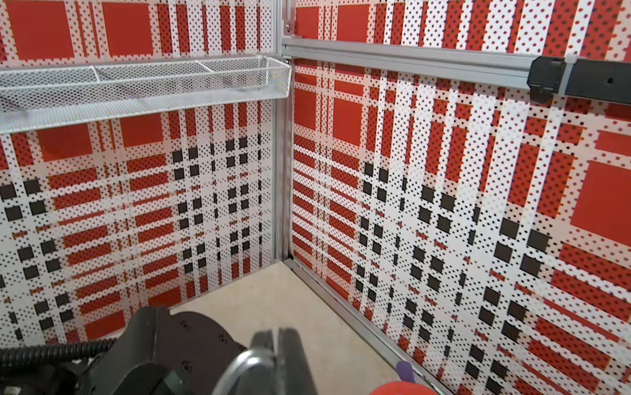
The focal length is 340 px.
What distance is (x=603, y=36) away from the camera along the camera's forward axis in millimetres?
338

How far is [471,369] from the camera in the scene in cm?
57.6

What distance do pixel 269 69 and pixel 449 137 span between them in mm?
291

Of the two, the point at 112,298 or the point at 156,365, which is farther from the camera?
the point at 112,298

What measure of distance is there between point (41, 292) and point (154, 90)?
14.98 inches

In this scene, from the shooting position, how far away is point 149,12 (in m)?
0.492

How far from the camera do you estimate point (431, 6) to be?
0.441 metres

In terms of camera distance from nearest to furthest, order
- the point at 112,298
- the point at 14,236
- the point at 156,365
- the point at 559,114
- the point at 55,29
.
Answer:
the point at 156,365 → the point at 559,114 → the point at 55,29 → the point at 14,236 → the point at 112,298

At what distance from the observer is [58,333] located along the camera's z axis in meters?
0.578

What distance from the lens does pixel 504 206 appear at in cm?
45.7

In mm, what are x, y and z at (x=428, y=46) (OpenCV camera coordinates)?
(146, -188, 459)

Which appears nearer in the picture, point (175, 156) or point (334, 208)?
point (175, 156)

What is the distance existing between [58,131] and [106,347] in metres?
0.404

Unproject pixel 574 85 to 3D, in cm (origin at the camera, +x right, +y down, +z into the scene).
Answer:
(23.1, -9.6, 33.3)

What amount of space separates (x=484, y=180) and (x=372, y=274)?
28.5 centimetres

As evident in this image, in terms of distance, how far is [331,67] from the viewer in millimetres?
599

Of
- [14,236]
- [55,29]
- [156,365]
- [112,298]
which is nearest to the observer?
[156,365]

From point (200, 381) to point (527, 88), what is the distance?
378mm

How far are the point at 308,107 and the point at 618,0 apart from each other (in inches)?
17.69

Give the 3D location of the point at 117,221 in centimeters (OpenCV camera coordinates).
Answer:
(-35.9, 4.0, 57.7)

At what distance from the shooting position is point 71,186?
0.508 metres

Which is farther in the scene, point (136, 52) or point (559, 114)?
point (136, 52)

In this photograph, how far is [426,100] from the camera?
48.8 cm
